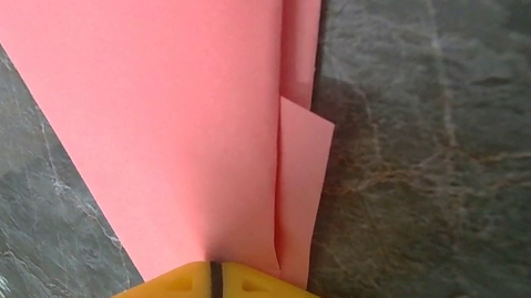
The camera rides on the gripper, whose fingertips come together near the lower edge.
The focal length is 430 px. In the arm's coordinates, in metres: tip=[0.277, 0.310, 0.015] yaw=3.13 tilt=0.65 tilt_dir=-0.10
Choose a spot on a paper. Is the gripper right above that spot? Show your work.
Paper: at (164, 48)
Where the gripper would land: (226, 282)
Gap right in the picture ≈ -0.012 m
Gap up in the picture ≈ 0.051 m
Picture right, in the arm's axes = (cos(yaw), sin(yaw)) = (cos(3.13), sin(3.13)) = (-1.000, 0.012)
Picture up, in the arm's axes = (-sin(yaw), cos(yaw)) = (-0.012, -1.000)
Move = gap right × picture right + gap up × picture up = -0.012 × (-1.000, 0.012) + 0.051 × (-0.012, -1.000) = (0.011, -0.051) m
New position = tip + move = (0.277, 0.310) + (0.011, -0.051) = (0.288, 0.259) m
Distance to move = √(0.011² + (-0.051)²) = 0.052 m
Lined up (within 0.02 m)? 0.052 ≥ 0.02, so no
